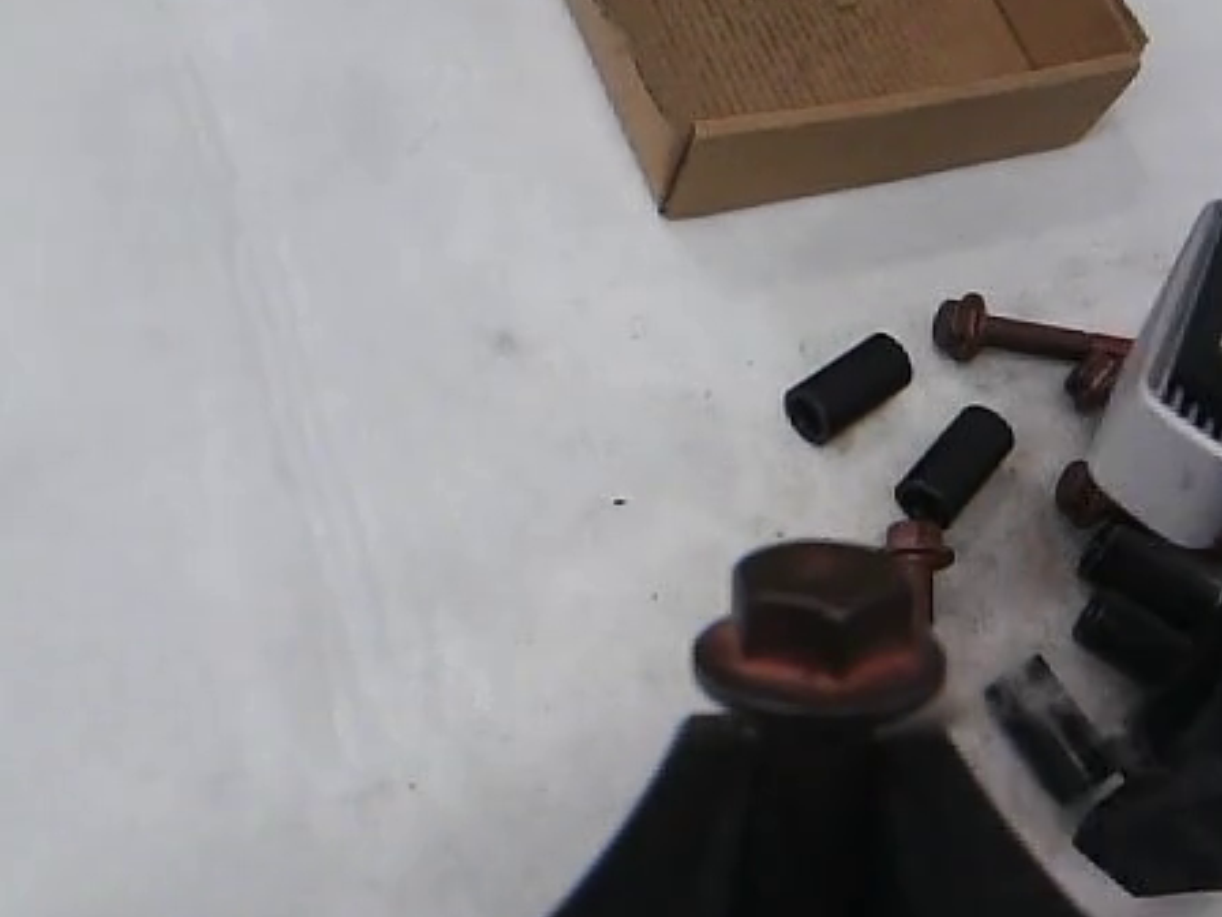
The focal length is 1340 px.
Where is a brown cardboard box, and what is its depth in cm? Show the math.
Pixel: (811, 20)
Edges: (582, 32), (1141, 32)
Size in the image = 1141 - 582 = 559 px
Actual size: about 17.4 cm
Distance from the camera = focal length * actual size / size in the image = 1340 * 17.4 / 559 = 41.7 cm
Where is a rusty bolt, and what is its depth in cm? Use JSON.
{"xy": [822, 639], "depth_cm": 10.1}
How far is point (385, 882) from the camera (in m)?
0.289
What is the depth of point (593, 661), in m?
0.324
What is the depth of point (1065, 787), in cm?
32.9
